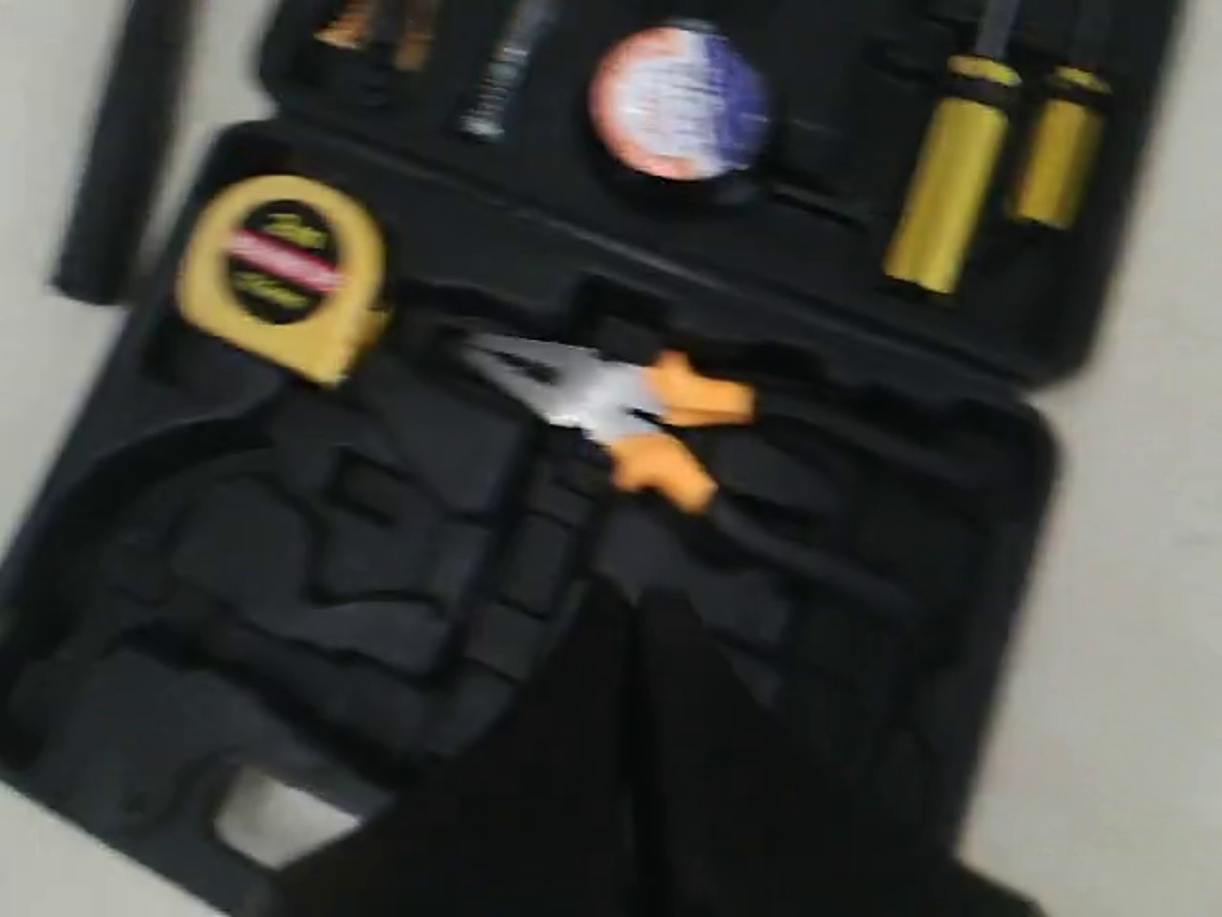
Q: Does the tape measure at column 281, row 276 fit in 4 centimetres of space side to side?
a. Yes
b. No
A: b.
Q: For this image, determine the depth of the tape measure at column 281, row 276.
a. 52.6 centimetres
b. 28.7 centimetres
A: b.
